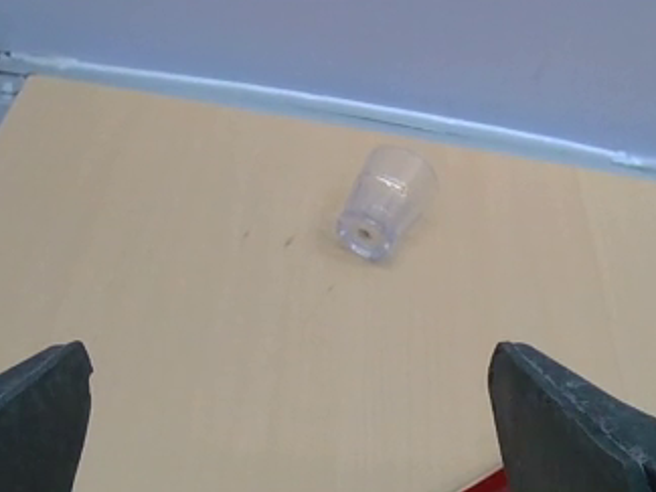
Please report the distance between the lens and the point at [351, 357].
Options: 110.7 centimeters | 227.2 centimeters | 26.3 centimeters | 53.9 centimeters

53.9 centimeters

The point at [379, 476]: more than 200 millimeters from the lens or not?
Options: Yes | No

Yes

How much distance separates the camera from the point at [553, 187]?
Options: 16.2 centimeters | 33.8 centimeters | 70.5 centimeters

70.5 centimeters

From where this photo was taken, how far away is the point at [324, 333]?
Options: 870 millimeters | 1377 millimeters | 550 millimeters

550 millimeters

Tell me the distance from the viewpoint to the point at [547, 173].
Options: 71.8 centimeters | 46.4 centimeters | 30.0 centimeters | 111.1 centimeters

71.8 centimeters

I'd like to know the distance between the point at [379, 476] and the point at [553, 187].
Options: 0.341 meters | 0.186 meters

0.341 meters

